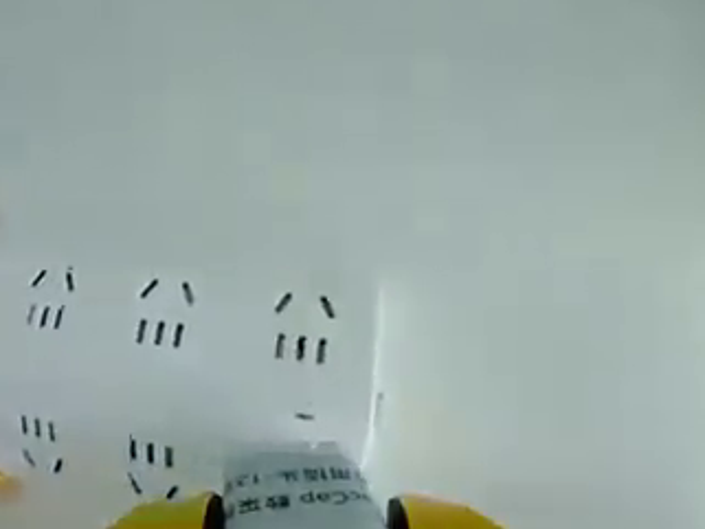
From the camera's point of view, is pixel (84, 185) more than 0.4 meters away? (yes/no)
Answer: No.
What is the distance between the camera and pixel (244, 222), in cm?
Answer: I'd say 17.3 centimeters.
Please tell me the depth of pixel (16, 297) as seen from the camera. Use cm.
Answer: Roughly 13.7 centimeters from the viewpoint.
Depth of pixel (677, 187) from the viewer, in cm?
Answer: 19.5 centimeters, roughly.
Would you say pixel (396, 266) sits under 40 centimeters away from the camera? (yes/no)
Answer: Yes.
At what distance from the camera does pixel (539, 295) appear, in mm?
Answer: Approximately 178 millimeters.
